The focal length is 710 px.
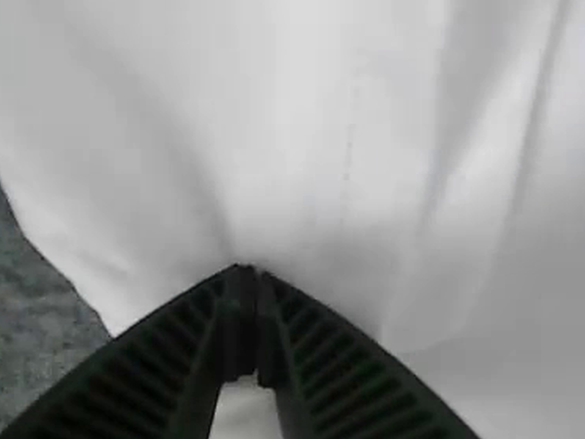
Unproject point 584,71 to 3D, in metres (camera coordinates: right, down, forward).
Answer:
(0.042, -0.021, 0.100)

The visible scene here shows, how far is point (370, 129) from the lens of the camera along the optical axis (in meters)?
0.11

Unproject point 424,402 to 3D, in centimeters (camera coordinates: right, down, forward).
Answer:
(1.8, 2.5, 9.9)

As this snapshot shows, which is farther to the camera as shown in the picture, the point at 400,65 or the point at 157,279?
the point at 157,279

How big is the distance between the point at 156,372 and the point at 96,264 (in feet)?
0.10

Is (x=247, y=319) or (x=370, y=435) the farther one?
(x=247, y=319)

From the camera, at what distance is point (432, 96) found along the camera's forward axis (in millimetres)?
106

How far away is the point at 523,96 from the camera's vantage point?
0.342 feet

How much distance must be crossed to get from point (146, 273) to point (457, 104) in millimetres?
61

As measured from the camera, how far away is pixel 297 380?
104 mm

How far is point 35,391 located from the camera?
0.491ft

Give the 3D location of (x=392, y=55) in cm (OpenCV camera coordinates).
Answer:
(1.5, -2.4, 10.3)

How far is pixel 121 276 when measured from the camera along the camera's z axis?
5.01 inches

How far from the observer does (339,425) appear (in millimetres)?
96

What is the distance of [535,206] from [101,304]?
7.9 centimetres

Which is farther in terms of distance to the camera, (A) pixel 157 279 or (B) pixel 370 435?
(A) pixel 157 279

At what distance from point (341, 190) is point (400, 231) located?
1.2 centimetres

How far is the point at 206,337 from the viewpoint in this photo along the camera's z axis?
0.11 m

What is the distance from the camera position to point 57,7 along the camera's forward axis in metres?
0.10
